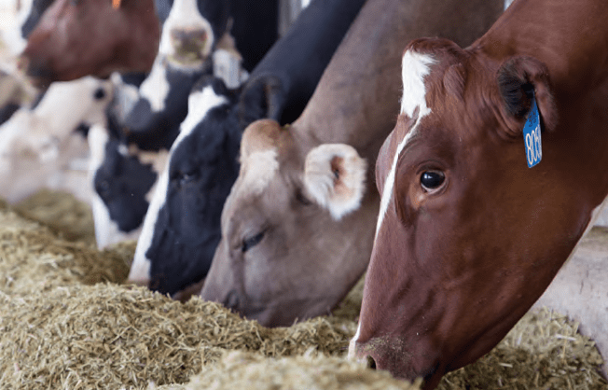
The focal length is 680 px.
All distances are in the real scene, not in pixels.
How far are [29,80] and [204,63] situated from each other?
3.15 m

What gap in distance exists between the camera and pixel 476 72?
1.66 meters

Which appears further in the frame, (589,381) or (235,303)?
(235,303)

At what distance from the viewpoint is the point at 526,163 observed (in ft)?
5.36

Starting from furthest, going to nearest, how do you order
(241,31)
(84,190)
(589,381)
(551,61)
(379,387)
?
(84,190) → (241,31) → (589,381) → (551,61) → (379,387)

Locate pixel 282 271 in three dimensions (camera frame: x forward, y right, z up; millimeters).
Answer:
(2752, -88, -310)

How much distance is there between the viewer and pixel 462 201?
5.37ft

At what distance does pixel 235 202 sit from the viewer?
279 cm

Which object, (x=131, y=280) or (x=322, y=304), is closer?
(x=322, y=304)

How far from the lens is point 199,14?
173 inches

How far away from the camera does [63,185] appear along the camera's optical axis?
751 centimetres

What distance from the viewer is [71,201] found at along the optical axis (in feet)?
23.6

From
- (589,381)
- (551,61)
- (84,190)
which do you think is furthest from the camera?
(84,190)

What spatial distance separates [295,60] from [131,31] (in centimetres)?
359

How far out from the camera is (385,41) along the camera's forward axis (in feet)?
8.77

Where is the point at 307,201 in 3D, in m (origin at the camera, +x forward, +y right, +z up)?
(2.76, 0.01, -0.03)

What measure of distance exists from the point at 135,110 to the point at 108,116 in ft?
2.65

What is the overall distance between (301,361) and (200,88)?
2.76 meters

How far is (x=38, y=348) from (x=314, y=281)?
1.11 m

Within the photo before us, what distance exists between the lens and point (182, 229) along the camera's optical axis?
3548 mm

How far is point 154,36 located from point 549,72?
17.1 ft

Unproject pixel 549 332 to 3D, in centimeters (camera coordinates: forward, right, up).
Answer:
(237, 86, -48)

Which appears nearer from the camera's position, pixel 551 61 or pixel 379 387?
pixel 379 387
